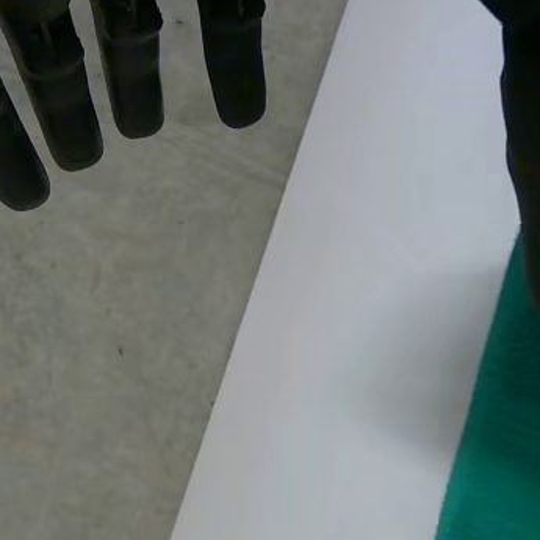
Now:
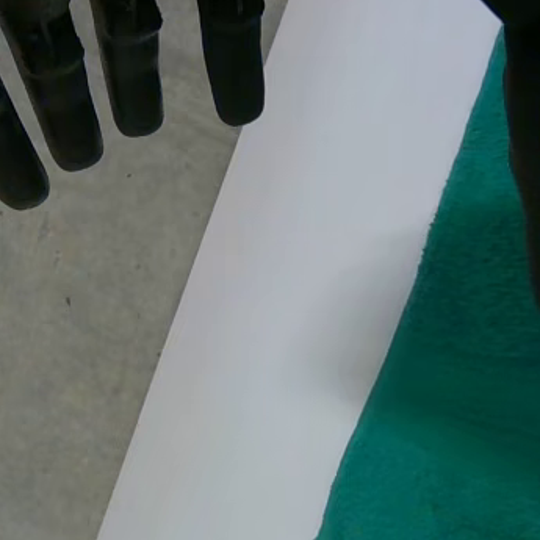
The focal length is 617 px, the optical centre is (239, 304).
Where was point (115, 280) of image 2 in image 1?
[167, 329]
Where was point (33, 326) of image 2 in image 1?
[86, 377]
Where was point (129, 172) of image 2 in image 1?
[179, 220]
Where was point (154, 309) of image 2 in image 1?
[206, 357]
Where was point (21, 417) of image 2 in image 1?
[74, 470]
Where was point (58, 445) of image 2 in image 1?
[112, 499]
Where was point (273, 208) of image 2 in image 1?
[332, 255]
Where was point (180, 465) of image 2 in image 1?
[243, 524]
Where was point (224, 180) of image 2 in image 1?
[275, 225]
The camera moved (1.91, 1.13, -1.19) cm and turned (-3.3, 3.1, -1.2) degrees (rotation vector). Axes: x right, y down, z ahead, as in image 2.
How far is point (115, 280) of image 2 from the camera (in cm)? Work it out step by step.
In image 1: (167, 329)
Lens distortion: small
Corrected for the turn = (167, 329) rotated by (3.3, -3.1, 1.2) degrees = (133, 292)
Parallax in x = 133 − 115 = 18 px
Pixels from centre = 133 − 239 = -106 px
Depth = (focal length × move right − pixels from centre × move ahead) / parallax = (617 × 1.91 − (-106) × (-1.19)) / 18 = (1178.47 − 126.14) / 18 = 1052.33 / 18 = 58.5 cm
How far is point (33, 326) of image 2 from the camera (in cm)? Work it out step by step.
In image 1: (86, 377)
Lens distortion: small
Corrected for the turn = (86, 377) rotated by (3.3, -3.1, 1.2) degrees = (50, 338)
Parallax in x = 50 − 33 = 17 px
Pixels from centre = 50 − 239 = -189 px
Depth = (focal length × move right − pixels from centre × move ahead) / parallax = (617 × 1.91 − (-189) × (-1.19)) / 17 = (1178.47 − 224.91) / 17 = 953.56 / 17 = 56.1 cm
